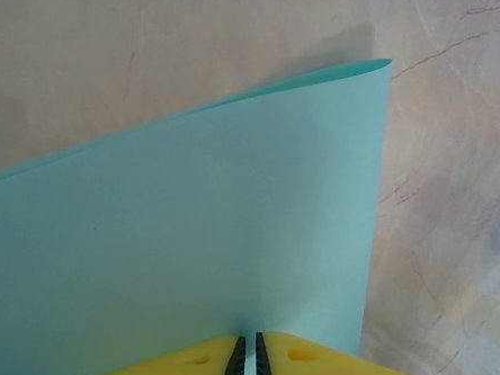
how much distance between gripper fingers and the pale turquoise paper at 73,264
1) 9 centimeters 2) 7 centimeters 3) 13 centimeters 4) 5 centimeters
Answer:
4
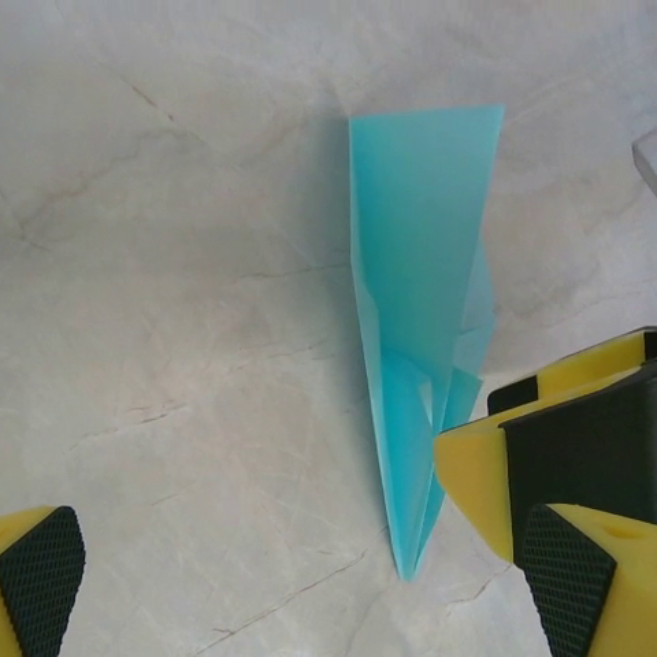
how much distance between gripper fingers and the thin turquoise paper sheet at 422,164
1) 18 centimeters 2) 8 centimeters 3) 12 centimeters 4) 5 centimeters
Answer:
1
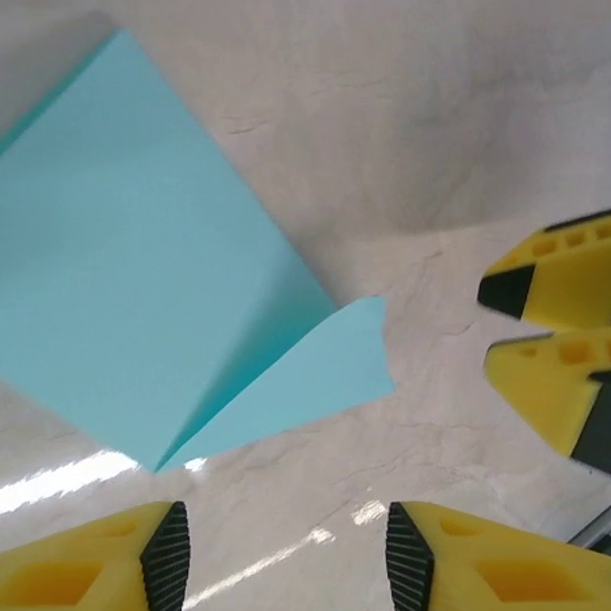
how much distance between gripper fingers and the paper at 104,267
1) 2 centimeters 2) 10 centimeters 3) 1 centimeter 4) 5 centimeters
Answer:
2
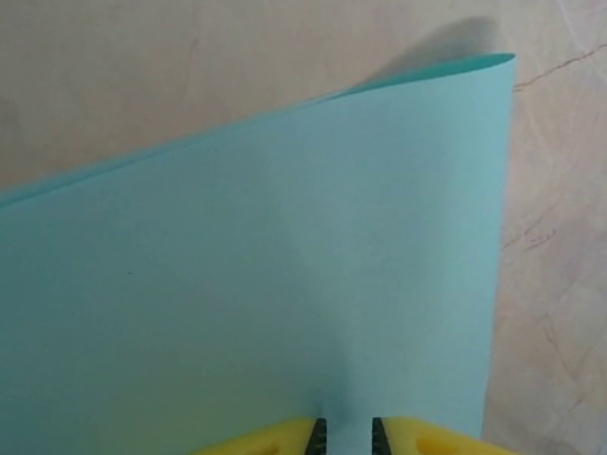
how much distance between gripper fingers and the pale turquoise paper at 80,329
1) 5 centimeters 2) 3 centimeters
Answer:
1
